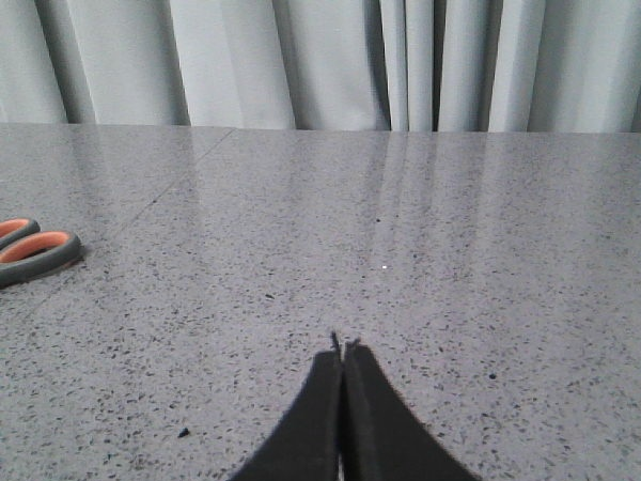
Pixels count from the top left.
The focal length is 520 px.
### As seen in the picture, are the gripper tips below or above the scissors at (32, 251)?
In the picture, the gripper tips are below the scissors at (32, 251).

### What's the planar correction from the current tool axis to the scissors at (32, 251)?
You'd move 19.7 cm to the left and 5.1 cm down.

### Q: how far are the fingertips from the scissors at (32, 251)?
Estimated at 29.9 cm.

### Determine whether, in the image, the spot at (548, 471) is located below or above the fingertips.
In the image, the spot at (548, 471) is below the fingertips.

